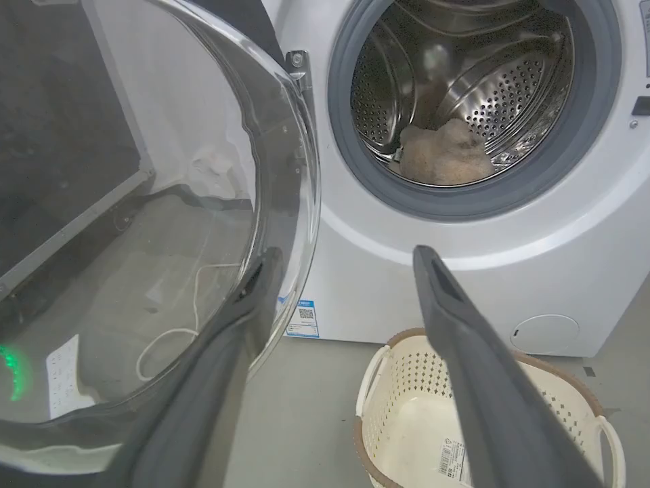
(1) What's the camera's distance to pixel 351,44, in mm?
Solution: approximately 371 mm
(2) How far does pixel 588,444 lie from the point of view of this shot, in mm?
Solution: approximately 382 mm
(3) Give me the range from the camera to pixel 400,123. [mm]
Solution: approximately 773 mm
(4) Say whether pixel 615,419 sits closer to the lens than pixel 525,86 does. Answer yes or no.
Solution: yes
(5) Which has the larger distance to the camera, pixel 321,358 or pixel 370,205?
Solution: pixel 321,358
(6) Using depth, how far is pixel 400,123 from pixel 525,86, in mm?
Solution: approximately 273 mm
